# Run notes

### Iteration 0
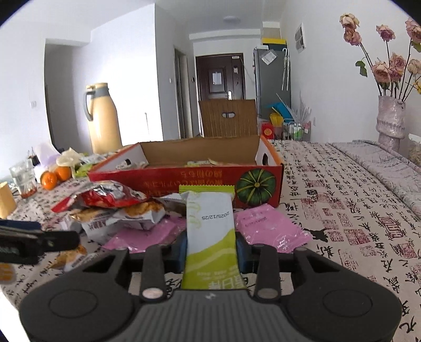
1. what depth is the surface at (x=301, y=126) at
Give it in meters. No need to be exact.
1.9

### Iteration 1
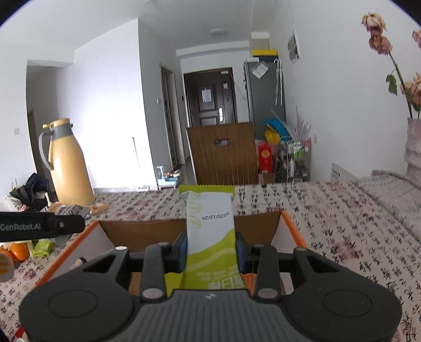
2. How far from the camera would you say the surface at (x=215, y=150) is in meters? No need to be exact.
1.1
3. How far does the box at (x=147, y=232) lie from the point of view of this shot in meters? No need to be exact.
0.3
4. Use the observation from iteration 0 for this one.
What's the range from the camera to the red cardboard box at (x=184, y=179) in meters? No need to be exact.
0.3
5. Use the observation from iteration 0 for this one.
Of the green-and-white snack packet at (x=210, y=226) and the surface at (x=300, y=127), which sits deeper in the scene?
surface at (x=300, y=127)
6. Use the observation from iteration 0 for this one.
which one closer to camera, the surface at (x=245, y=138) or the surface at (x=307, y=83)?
surface at (x=245, y=138)
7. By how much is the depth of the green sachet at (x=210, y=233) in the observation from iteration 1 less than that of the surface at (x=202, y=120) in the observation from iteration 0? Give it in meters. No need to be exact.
1.1
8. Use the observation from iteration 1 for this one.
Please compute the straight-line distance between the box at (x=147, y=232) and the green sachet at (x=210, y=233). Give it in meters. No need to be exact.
0.2
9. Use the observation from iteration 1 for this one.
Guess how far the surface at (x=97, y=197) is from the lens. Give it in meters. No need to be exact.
0.6
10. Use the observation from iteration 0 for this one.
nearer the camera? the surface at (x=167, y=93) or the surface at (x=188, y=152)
surface at (x=188, y=152)
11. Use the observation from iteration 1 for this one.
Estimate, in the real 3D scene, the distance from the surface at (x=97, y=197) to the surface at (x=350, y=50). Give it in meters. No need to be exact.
1.5
